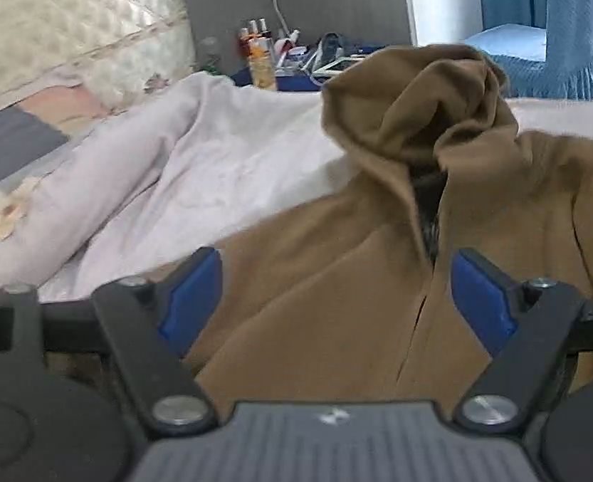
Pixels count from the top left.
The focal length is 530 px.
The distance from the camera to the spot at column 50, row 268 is 56.3cm.
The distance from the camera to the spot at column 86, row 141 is 75.0cm.
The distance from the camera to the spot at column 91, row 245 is 59.5cm.
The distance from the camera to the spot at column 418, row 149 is 58.0cm.
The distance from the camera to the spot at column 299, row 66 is 139.6cm.
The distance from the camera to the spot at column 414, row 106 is 55.6cm.
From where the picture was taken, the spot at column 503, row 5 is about 192.2cm away.
